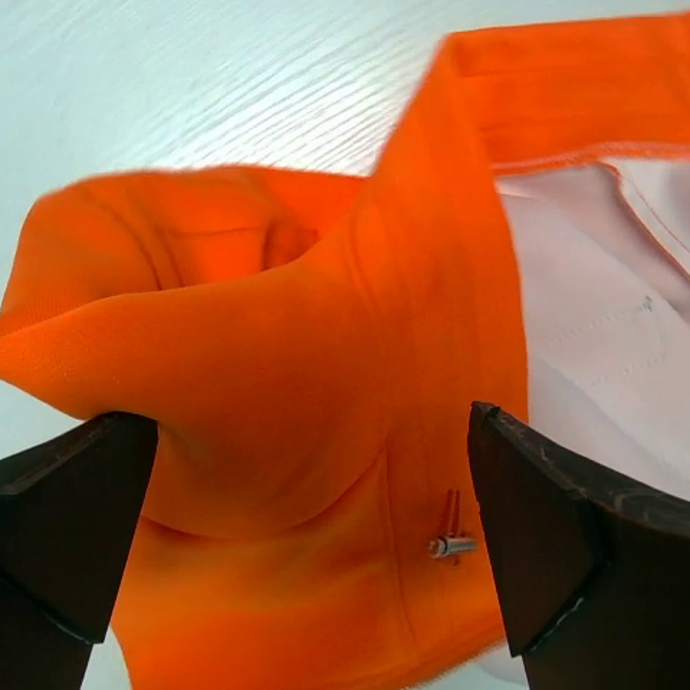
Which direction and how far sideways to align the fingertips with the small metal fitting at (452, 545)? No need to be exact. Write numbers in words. fifty-six millimetres right
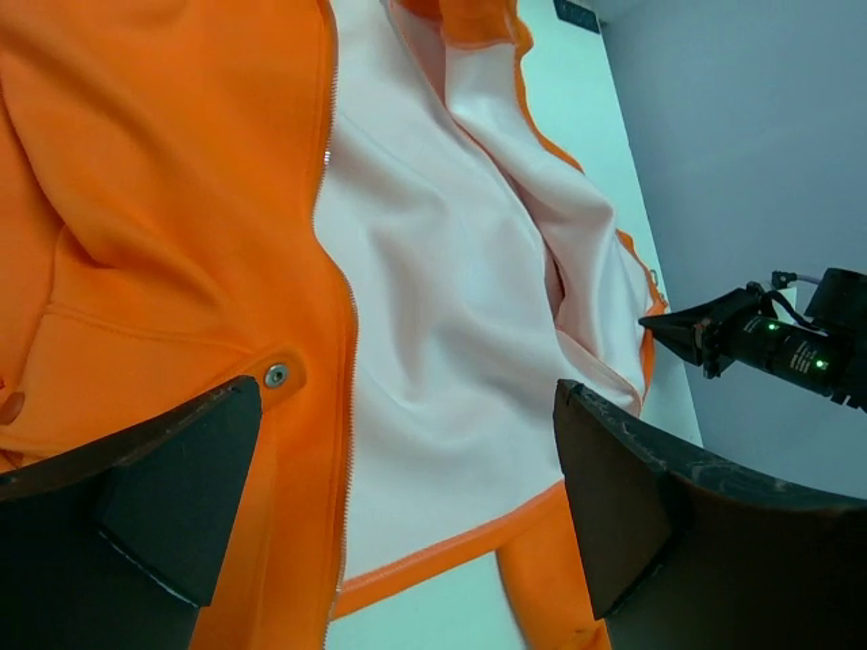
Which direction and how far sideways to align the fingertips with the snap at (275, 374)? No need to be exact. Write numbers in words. seventy-two millimetres left
